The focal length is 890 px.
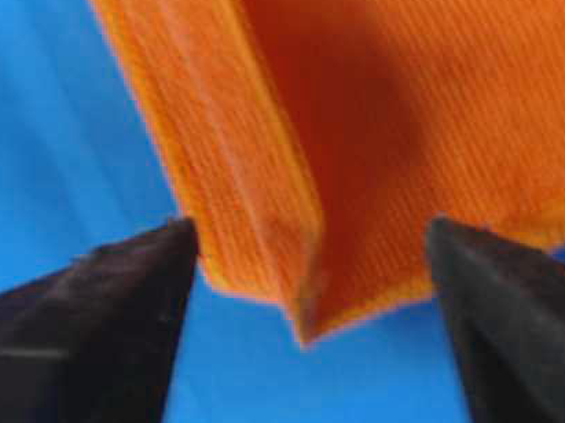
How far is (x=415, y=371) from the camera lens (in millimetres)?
205

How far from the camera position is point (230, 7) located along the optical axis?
7.23 inches

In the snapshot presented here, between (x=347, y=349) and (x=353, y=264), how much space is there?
2.6cm

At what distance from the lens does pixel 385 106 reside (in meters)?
0.192

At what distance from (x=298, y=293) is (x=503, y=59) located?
0.066m

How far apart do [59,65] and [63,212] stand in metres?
0.036

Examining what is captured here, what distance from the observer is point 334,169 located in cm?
19.1

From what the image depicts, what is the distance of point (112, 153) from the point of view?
0.718ft

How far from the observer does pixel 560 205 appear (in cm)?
19.1

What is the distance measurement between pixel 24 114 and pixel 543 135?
4.95 inches

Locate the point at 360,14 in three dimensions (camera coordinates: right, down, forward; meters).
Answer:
(0.017, -0.042, 0.192)

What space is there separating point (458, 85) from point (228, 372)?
0.286ft

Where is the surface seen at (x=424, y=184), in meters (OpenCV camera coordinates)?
(0.031, -0.006, 0.194)

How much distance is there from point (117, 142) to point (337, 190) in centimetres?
6.0

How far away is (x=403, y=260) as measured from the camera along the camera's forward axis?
7.62 inches

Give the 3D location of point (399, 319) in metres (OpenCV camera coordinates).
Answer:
(0.027, 0.025, 0.205)

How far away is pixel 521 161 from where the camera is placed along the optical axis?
191 millimetres

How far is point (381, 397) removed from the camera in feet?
0.681
